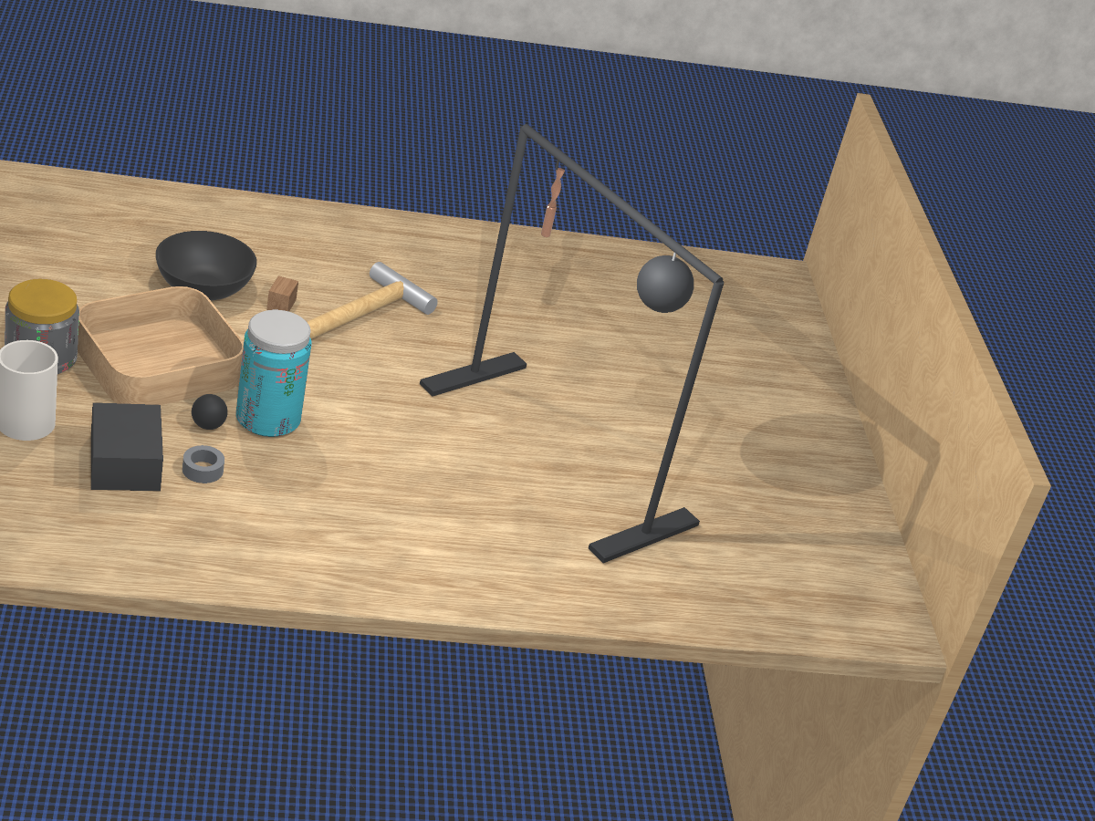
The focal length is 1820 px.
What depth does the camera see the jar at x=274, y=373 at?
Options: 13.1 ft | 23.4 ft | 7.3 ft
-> 7.3 ft
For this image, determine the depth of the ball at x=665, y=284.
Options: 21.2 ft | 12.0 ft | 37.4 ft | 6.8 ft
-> 6.8 ft
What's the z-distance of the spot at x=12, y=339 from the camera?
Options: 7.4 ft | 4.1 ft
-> 7.4 ft
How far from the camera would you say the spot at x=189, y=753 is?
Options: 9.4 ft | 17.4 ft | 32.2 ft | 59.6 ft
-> 9.4 ft
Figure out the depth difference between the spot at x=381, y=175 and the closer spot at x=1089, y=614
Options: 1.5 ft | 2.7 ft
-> 2.7 ft
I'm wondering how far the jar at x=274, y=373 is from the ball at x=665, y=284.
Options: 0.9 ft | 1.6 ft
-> 1.6 ft
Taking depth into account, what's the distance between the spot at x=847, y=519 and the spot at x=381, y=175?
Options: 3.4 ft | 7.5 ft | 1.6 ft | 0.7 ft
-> 7.5 ft
